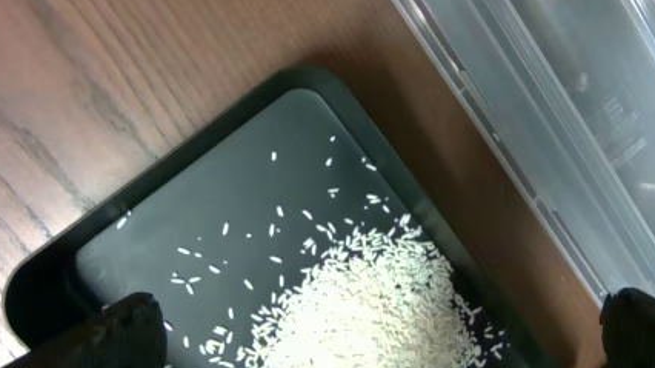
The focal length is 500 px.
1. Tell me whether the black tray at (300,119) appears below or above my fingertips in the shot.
Above
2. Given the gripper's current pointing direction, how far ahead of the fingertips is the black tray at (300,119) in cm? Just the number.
19.0
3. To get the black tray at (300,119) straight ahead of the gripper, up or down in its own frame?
down
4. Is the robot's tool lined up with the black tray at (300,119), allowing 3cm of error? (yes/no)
No
